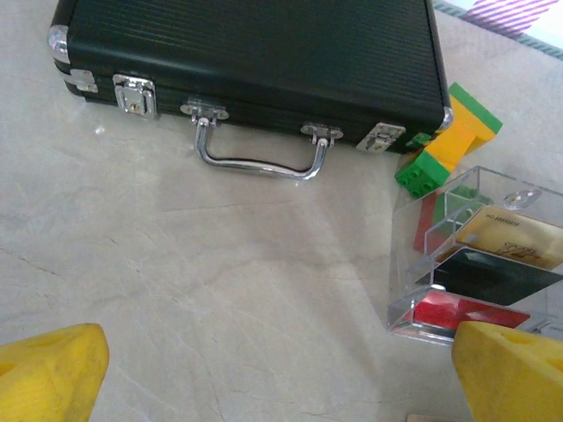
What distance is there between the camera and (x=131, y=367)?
0.718 ft

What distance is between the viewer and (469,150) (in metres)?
0.348

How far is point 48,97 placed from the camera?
0.262 meters

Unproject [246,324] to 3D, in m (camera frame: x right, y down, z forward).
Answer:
(-0.021, 0.080, 0.245)

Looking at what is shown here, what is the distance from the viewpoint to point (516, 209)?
0.235 meters

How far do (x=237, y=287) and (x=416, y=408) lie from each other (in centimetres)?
16.2

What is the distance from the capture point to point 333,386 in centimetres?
24.7

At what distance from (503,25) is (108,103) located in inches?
19.70

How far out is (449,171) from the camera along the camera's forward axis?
0.983 ft

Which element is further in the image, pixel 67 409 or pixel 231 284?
pixel 231 284

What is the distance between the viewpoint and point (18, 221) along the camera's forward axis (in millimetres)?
230

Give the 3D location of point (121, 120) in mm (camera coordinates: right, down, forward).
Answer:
(-122, -73, 271)

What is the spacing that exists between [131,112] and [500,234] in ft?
0.891

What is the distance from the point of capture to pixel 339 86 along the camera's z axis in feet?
0.828

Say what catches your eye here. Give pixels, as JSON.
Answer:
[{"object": "clear tiered stand", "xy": [423, 264]}]

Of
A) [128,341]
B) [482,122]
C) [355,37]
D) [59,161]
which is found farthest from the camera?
[482,122]

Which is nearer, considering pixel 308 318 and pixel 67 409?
pixel 67 409

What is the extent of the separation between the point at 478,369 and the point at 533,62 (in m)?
0.509
